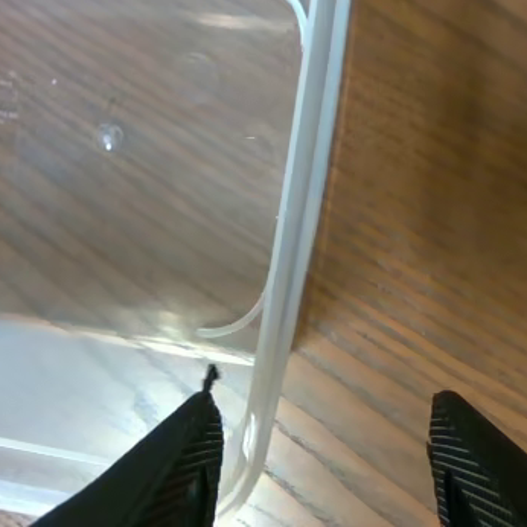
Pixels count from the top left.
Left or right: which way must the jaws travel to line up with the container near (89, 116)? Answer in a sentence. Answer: In this image, the container near (89, 116) sits on the gripper's left.
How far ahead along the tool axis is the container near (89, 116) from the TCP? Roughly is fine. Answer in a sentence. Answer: Moving straight along its axis, the tool tip reaches the level of the container near (89, 116) after 14 centimeters.
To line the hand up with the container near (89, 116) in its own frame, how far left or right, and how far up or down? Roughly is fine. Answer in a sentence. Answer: The in-plane displacement from the gripper axis to the container near (89, 116) amounts to 10 centimeters to the left and 4 centimeters up.
